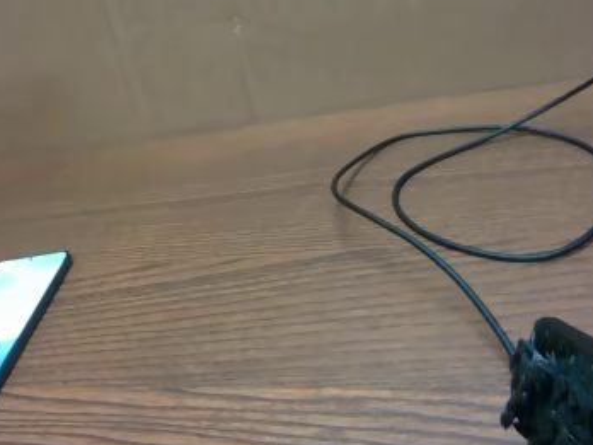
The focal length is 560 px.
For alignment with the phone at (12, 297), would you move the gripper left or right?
For the phone at (12, 297), it's left.
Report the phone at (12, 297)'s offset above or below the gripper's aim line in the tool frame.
You'd move 0.220 m down.
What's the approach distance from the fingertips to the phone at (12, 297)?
About 0.269 m along the axis.
